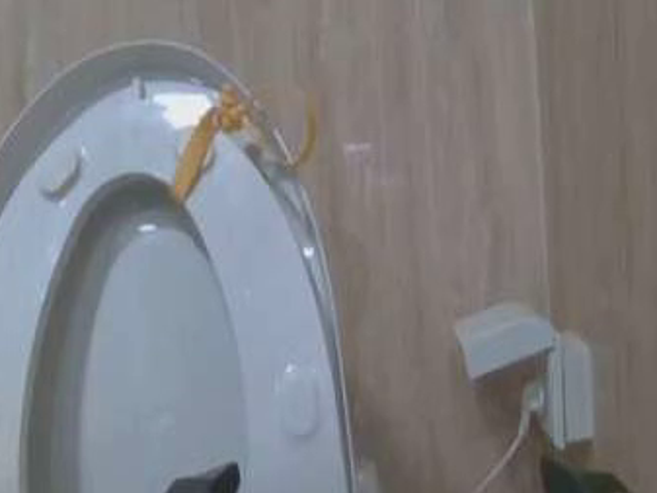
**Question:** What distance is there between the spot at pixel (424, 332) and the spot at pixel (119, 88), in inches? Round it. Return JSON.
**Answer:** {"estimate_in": 18}

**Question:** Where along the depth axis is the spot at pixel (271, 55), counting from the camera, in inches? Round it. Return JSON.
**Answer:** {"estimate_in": 35}

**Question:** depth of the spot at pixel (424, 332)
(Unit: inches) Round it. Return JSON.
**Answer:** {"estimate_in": 35}

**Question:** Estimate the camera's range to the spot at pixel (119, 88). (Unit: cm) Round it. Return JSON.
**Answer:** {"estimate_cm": 67}

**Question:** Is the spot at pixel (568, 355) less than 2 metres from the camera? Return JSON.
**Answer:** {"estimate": true}

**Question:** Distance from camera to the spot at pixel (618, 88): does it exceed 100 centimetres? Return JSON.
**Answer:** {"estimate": false}

